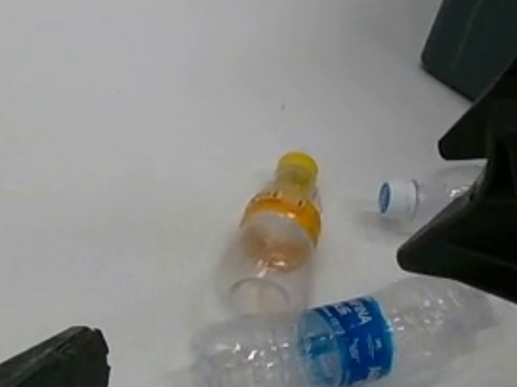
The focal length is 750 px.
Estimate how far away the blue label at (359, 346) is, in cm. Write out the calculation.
Real span ≈ 5.2 cm
Endpoints: (345, 302), (370, 380)
Span in pixels = √((370 − 345)² + (380 − 302)²) = 82 px
Depth = focal length × real span / span in pixels = 750 × 5.2 / 82 = 47.6 cm
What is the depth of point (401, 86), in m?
0.715
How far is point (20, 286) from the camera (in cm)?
48.1
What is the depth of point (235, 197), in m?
0.575
